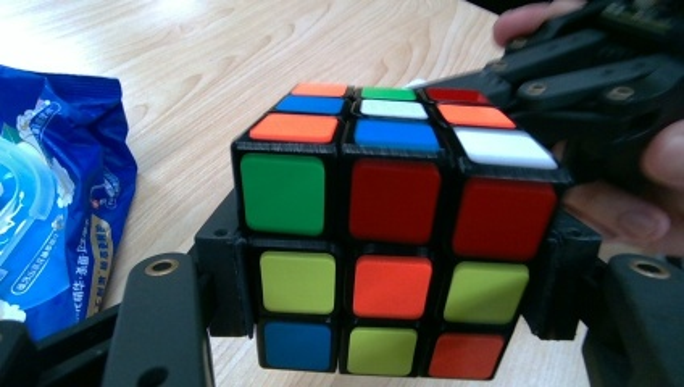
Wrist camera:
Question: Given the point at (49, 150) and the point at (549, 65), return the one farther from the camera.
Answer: point at (49, 150)

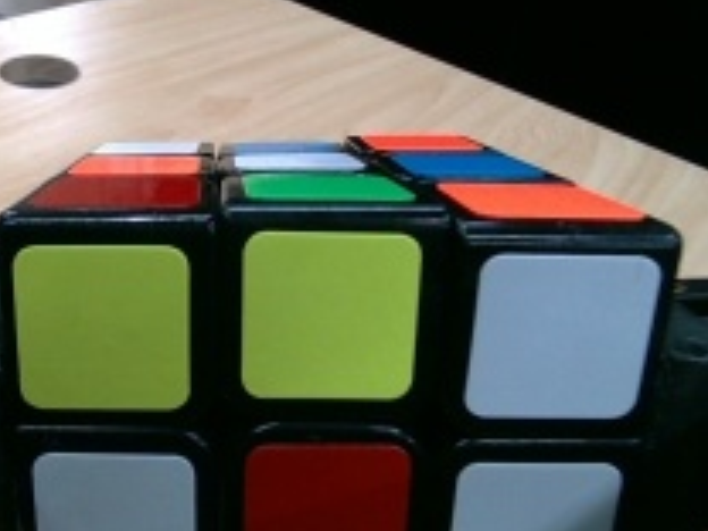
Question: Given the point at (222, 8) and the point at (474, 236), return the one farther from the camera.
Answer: point at (222, 8)

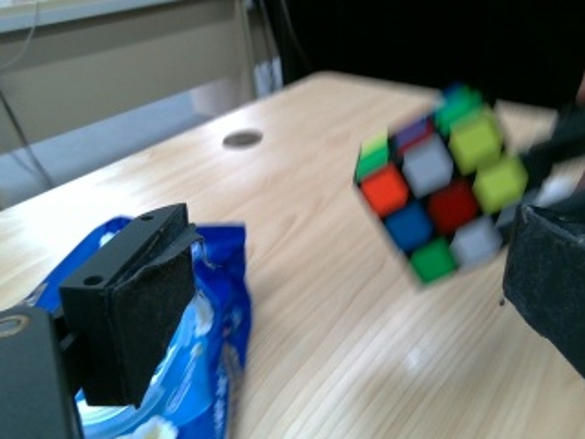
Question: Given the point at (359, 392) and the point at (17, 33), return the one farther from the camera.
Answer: point at (17, 33)

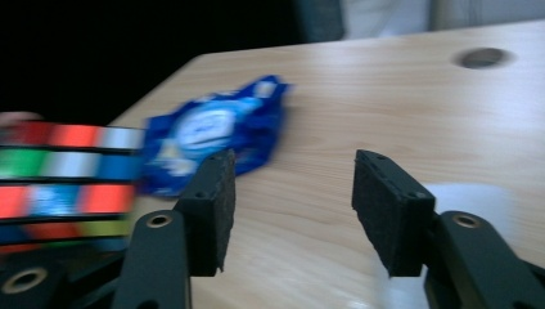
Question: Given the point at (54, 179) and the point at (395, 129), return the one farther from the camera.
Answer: point at (395, 129)

